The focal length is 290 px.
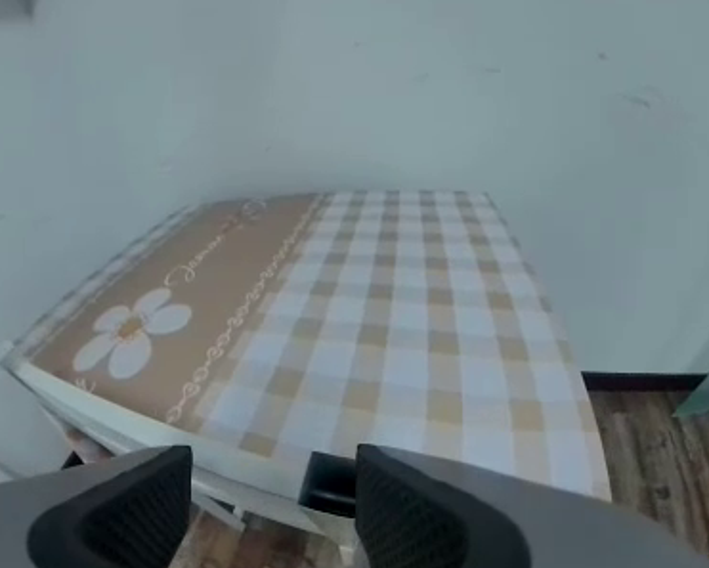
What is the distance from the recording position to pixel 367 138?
2.172 ft

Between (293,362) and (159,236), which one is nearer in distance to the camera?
(293,362)

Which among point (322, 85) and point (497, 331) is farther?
point (322, 85)

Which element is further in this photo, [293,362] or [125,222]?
[125,222]

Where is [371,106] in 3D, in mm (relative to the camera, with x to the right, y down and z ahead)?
(54, -398, 622)

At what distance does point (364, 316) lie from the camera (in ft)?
1.085

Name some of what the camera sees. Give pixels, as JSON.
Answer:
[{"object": "rail", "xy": [247, 492]}]

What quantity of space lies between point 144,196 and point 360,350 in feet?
3.045

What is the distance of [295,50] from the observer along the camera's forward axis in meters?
0.560

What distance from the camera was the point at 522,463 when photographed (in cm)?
19.5

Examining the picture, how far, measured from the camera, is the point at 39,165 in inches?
22.18

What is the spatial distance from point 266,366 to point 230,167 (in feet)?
2.144

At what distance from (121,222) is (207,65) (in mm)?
662

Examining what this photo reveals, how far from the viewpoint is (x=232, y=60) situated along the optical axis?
570 mm

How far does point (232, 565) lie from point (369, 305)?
876 mm

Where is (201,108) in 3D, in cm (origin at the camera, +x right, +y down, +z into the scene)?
(-37.2, -47.6, 63.5)

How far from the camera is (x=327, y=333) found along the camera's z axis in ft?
1.014

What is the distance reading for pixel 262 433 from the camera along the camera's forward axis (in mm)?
213
